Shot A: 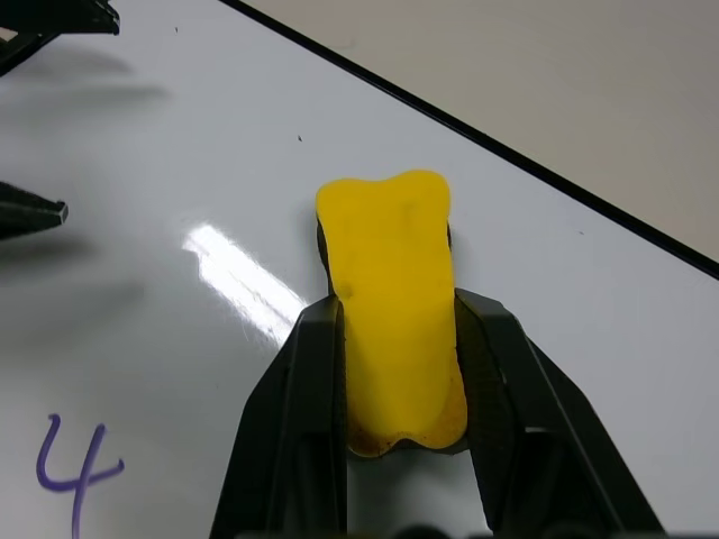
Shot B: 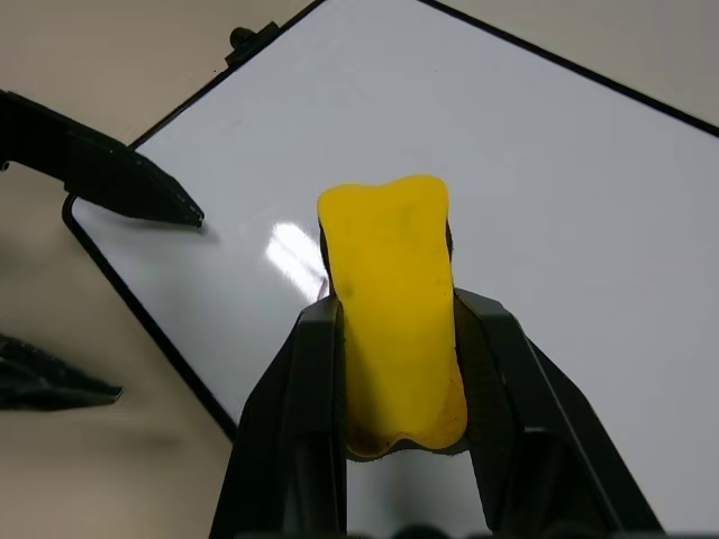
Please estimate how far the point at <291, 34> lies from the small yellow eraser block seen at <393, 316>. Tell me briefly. That's roughly 189 mm.
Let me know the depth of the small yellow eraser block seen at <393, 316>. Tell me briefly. It's about 96 mm away.
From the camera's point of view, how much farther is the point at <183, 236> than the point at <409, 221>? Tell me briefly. The point at <183, 236> is 81 mm farther back.
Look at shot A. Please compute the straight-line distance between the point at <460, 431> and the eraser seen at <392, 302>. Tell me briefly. 30 mm or so.
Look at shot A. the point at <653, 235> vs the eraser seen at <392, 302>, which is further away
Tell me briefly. The point at <653, 235> lies farther out.
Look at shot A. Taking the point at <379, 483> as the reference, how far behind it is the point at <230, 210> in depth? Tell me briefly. I'd say 37 mm.
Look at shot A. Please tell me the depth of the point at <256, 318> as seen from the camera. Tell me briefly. 121 mm from the camera.
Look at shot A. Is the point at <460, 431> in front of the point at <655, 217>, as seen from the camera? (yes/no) yes
